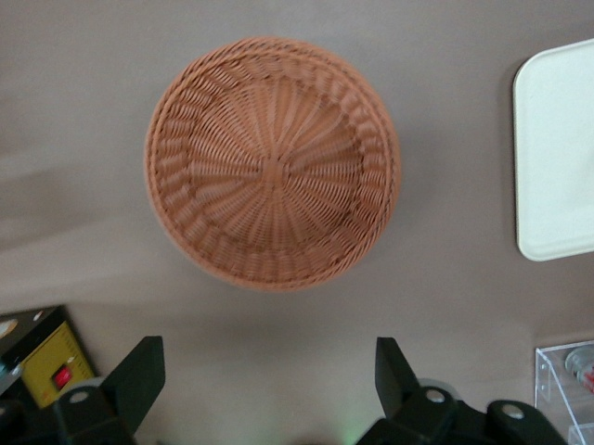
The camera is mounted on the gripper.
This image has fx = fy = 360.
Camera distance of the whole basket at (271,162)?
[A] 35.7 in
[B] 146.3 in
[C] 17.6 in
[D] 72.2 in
C
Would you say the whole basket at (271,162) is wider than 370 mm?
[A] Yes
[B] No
B
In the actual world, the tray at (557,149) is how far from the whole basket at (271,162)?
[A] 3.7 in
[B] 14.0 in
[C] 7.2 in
B
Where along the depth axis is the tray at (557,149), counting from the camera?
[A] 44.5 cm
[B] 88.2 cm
A
